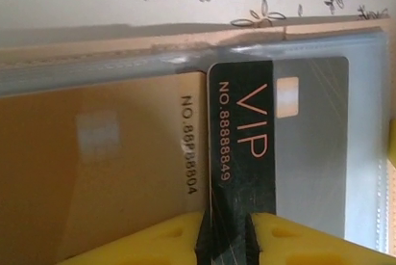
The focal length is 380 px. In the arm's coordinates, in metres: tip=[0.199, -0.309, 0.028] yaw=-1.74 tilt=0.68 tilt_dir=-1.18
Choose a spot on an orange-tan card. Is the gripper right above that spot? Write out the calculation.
Orange-tan card: at (55, 188)
Where the gripper would land: (222, 225)
Error right in the picture ≈ -0.037 m
Error up in the picture ≈ 0.016 m
Picture right, in the arm's axes = (cos(yaw), sin(yaw)) = (cos(-1.74), sin(-1.74)) = (-0.168, -0.986)
Picture up, in the arm's axes = (-sin(yaw), cos(yaw)) = (0.986, -0.168)
Move = error right × picture right + error up × picture up = -0.037 × (-0.168, -0.986) + 0.016 × (0.986, -0.168) = (0.022, 0.034) m
Goal = tip + move = (0.199, -0.309) + (0.022, 0.034) = (0.221, -0.275) m
Length of the move = √(0.022² + 0.034²) = 0.040 m
Lined up (within 0.02 m)? 0.040 ≥ 0.02, so no
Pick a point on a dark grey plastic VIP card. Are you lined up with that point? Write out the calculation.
Dark grey plastic VIP card: at (242, 130)
Where the gripper would land: (222, 225)
Error right in the picture ≈ 0.007 m
Error up in the picture ≈ 0.024 m
Picture right, in the arm's axes = (cos(yaw), sin(yaw)) = (cos(-1.74), sin(-1.74)) = (-0.168, -0.986)
Picture up, in the arm's axes = (-sin(yaw), cos(yaw)) = (0.986, -0.168)
Move = error right × picture right + error up × picture up = 0.007 × (-0.168, -0.986) + 0.024 × (0.986, -0.168) = (0.022, -0.011) m
Goal = tip + move = (0.199, -0.309) + (0.022, -0.011) = (0.221, -0.320) m
Length of the move = √(0.022² + (-0.011)²) = 0.025 m
Lined up (within 0.02 m)? 0.025 ≥ 0.02, so no
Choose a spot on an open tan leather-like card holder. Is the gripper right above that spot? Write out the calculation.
Open tan leather-like card holder: at (151, 42)
Where the gripper would land: (222, 225)
Error right in the picture ≈ -0.013 m
Error up in the picture ≈ 0.046 m
Picture right, in the arm's axes = (cos(yaw), sin(yaw)) = (cos(-1.74), sin(-1.74)) = (-0.168, -0.986)
Picture up, in the arm's axes = (-sin(yaw), cos(yaw)) = (0.986, -0.168)
Move = error right × picture right + error up × picture up = -0.013 × (-0.168, -0.986) + 0.046 × (0.986, -0.168) = (0.048, 0.005) m
Goal = tip + move = (0.199, -0.309) + (0.048, 0.005) = (0.247, -0.304) m
Length of the move = √(0.048² + 0.005²) = 0.048 m
Lined up (within 0.02 m)? 0.048 ≥ 0.02, so no
